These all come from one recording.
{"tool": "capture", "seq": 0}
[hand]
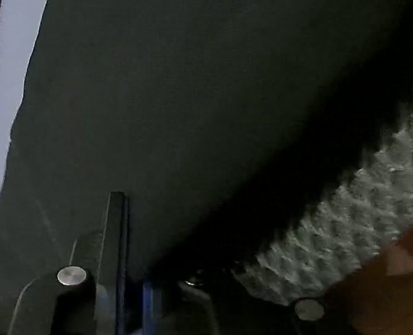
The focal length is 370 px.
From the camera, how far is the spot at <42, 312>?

0.069m

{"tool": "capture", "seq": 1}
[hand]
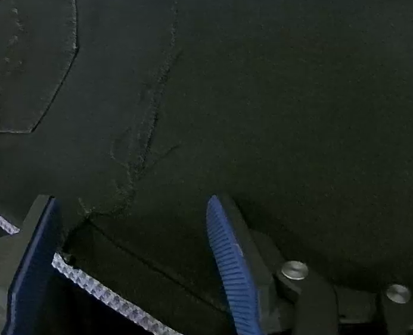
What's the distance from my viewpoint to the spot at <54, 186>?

0.176m

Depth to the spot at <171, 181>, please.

0.137m

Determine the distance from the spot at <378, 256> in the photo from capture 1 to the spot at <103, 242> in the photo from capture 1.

0.102m

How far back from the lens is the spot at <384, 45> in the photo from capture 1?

0.105m

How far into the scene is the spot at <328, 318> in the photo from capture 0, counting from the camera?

0.076m

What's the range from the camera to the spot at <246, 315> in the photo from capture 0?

0.077m

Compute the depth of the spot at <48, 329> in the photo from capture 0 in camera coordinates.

0.064m

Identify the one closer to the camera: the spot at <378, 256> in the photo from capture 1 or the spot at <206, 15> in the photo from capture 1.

The spot at <378, 256> in the photo from capture 1

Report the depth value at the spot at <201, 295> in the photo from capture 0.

0.084m

